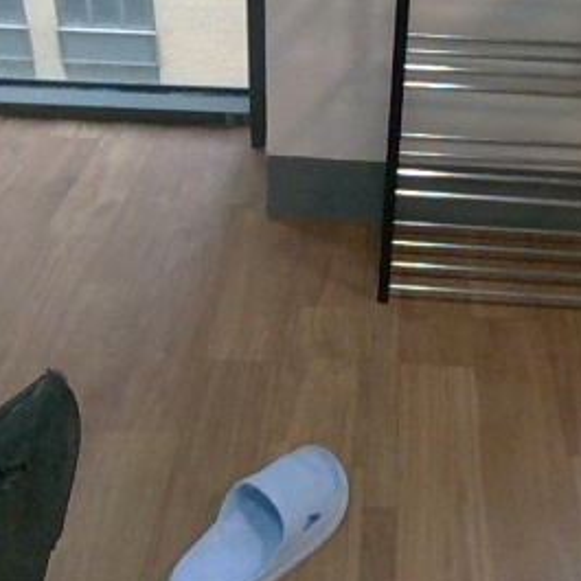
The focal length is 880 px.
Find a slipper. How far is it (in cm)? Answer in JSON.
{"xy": [283, 514], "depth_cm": 82.3}
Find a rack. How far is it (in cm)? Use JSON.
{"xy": [511, 264], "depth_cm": 129.9}
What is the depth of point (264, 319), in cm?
118.0
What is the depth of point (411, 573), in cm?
85.1
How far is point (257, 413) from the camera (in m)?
1.030
